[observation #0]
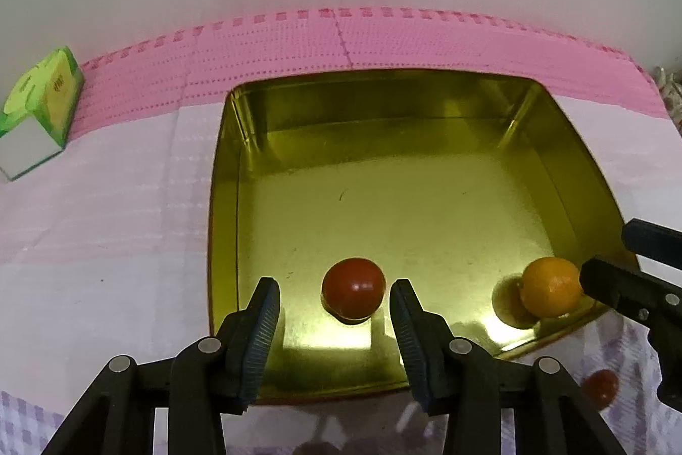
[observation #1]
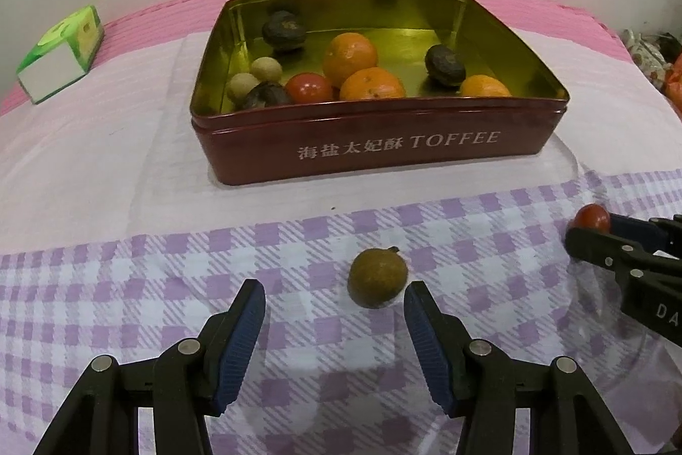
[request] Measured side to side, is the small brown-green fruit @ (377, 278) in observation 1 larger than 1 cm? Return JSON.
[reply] {"estimate": true}
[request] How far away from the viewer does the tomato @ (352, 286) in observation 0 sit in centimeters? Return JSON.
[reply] {"estimate_cm": 14.0}
